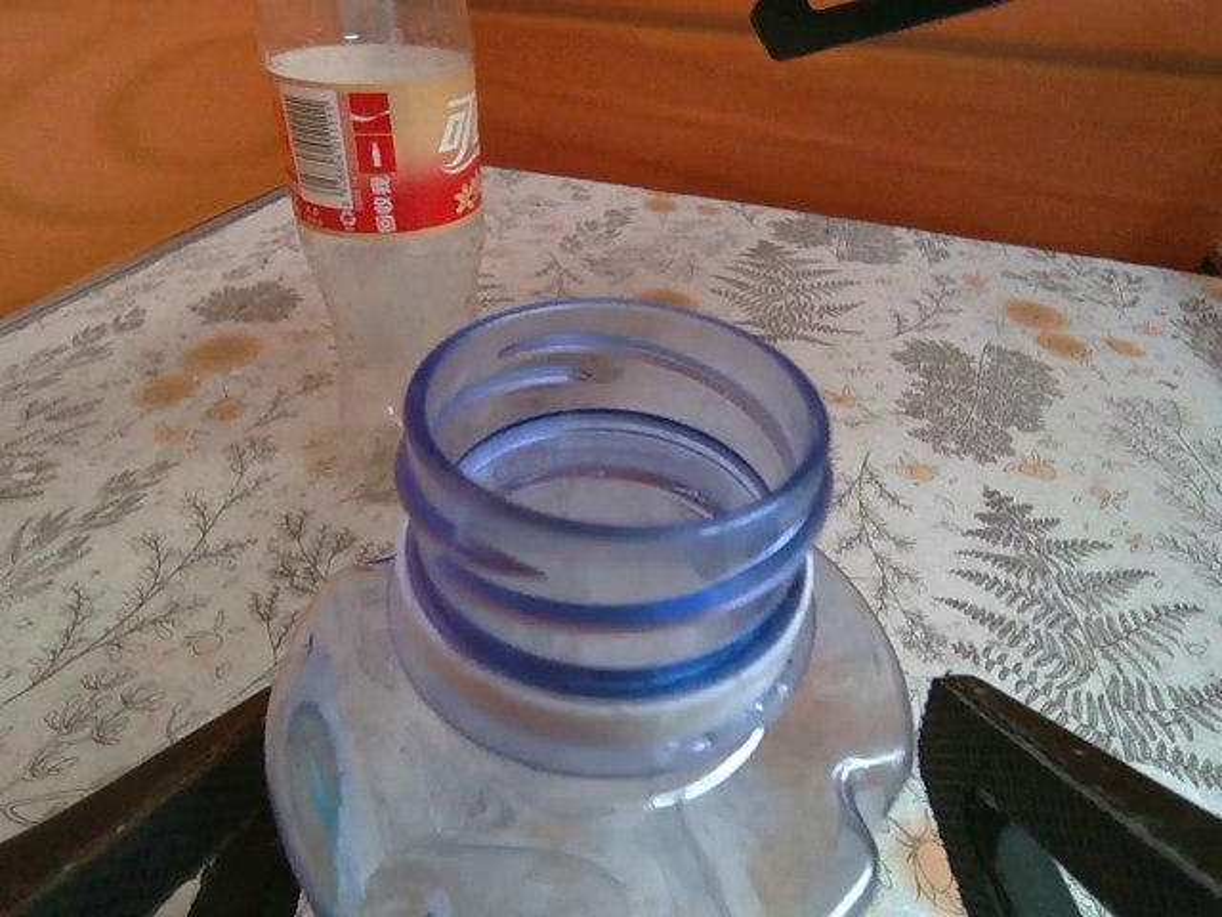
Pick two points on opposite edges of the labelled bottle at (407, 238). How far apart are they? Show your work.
Real size ≈ 5.8 cm
Endpoints: (302, 247), (481, 232)
Size in the image = √((481 − 302)² + (247 − 232)²) = 180 px
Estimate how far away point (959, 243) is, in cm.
56.9
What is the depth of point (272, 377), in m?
0.380
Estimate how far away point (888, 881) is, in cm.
19.8
